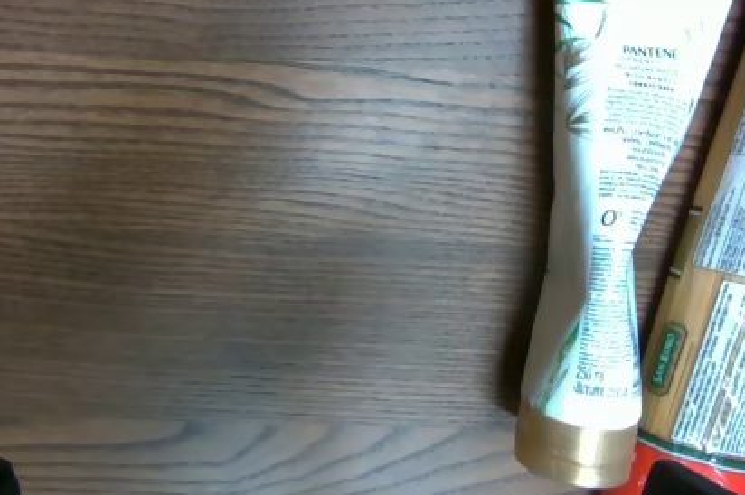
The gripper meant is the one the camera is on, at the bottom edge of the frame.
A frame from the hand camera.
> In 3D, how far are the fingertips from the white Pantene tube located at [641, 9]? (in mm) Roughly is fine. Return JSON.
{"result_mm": 222}
